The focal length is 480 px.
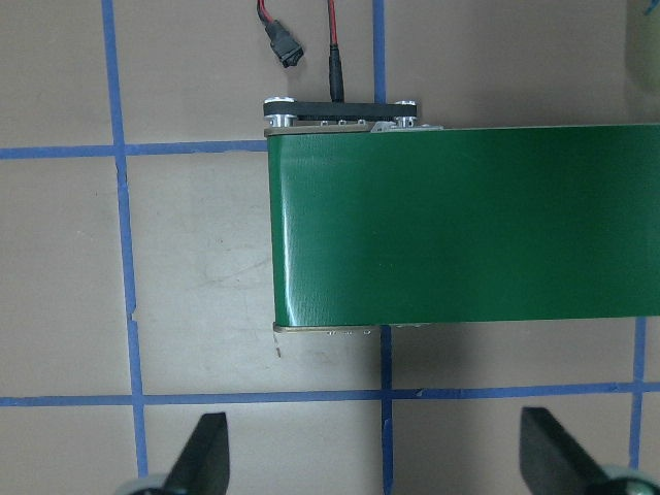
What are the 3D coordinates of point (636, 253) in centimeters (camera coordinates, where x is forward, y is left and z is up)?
(37.1, -23.6, -0.3)

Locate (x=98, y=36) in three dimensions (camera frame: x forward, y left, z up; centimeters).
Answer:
(42.4, 20.8, 18.9)

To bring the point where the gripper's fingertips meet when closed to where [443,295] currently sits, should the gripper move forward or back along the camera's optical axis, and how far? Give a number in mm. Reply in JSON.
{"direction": "forward", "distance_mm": 213}

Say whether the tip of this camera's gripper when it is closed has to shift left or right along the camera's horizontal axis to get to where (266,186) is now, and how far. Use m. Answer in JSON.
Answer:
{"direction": "left", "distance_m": 0.073}

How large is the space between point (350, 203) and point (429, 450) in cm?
26.3

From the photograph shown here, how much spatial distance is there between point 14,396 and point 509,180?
1.631 feet

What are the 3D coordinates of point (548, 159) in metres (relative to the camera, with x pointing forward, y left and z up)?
(0.363, -0.164, 0.069)

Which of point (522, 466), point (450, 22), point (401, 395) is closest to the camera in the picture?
point (522, 466)

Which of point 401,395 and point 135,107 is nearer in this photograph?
point 135,107

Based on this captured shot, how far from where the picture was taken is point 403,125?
387mm

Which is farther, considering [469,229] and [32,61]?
[32,61]

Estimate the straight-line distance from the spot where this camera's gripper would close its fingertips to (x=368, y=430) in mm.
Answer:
327

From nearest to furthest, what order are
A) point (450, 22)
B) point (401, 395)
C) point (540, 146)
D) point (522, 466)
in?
point (522, 466) → point (540, 146) → point (450, 22) → point (401, 395)

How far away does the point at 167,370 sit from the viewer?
18.10 inches

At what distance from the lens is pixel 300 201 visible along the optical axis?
36.8 cm

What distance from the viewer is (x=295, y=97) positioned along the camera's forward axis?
428mm

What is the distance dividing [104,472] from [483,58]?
533 mm

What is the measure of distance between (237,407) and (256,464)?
0.061m

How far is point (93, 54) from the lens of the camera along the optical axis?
0.426m

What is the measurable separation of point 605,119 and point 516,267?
176 mm

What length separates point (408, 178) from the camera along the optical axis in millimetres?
365

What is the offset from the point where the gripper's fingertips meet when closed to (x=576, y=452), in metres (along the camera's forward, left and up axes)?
(-0.044, -0.047, 0.008)

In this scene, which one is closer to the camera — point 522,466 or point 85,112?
point 522,466

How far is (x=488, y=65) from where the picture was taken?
0.424 meters

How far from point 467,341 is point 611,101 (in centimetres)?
25.2

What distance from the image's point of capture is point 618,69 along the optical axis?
0.423 m

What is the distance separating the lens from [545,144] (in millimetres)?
362
